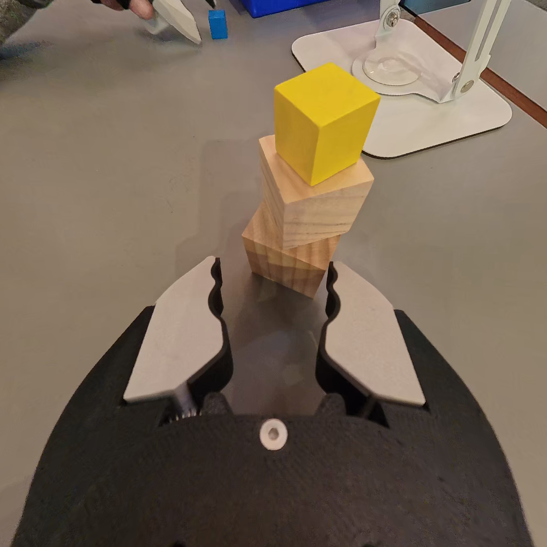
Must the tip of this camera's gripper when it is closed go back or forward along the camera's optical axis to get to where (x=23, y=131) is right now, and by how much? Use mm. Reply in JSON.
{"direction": "forward", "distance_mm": 99}

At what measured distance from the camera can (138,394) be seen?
0.201ft

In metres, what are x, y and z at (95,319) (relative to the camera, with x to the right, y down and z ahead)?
(-0.127, 0.033, 0.164)

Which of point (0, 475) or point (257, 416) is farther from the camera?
point (0, 475)

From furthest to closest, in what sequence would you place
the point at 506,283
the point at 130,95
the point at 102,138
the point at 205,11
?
the point at 205,11
the point at 130,95
the point at 102,138
the point at 506,283

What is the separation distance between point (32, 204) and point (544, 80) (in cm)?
53.8

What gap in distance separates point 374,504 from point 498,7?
30.2cm

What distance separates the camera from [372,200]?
0.650 feet

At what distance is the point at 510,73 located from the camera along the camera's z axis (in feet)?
0.855

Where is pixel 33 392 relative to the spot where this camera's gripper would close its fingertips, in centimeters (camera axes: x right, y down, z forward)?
(-15.4, 8.3, 0.2)

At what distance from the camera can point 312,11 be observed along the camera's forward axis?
328mm

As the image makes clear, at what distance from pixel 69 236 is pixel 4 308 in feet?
0.222

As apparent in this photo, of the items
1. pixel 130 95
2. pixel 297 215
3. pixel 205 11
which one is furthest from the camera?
pixel 205 11

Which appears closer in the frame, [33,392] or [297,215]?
[297,215]

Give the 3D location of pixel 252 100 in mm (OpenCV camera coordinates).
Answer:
(-23, -191, 255)

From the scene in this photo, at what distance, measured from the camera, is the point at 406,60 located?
25.4cm

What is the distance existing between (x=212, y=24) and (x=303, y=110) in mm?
357

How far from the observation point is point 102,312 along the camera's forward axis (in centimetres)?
16.6

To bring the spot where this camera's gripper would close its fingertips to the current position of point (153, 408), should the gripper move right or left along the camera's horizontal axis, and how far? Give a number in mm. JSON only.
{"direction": "left", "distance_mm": 31}

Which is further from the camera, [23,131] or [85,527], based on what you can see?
[23,131]

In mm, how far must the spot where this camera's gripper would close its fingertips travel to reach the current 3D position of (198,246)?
75

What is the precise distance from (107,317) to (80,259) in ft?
0.193

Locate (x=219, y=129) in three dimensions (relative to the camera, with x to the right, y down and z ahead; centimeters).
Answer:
(-5.6, -14.9, 23.8)

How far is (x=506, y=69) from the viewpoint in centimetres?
26.3

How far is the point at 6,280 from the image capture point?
0.177m

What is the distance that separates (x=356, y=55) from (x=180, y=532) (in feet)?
1.327

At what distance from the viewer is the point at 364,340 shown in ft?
0.254
